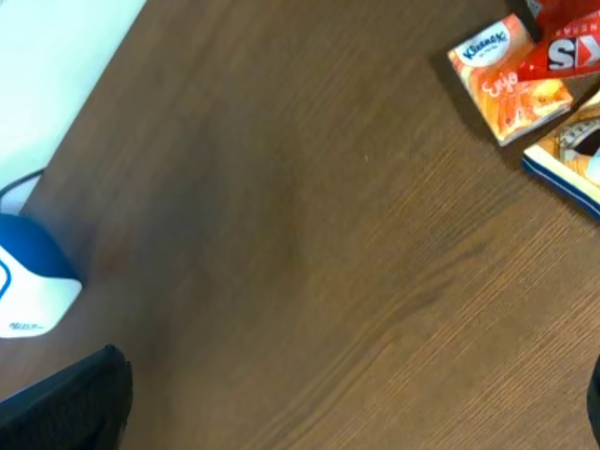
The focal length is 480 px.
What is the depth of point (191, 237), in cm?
45.5
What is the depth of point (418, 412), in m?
0.359
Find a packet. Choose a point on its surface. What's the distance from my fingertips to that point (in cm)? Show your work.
Where the fingertips would meet: pixel (356, 376), depth ≈ 9.5 cm
Packet: pixel (517, 104), depth ≈ 31.3 cm
Ahead = object depth − fingertip depth = 31.3 − 9.5 = 21.8 cm
Right of the fingertips ≈ 10.5 cm
Down from the fingertips ≈ -9.7 cm
Straight-line distance = √(ahead² + right² + down²) = √(21.8² + 10.5² + (-9.7)²) = 26.1 cm
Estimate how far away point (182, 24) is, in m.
0.475
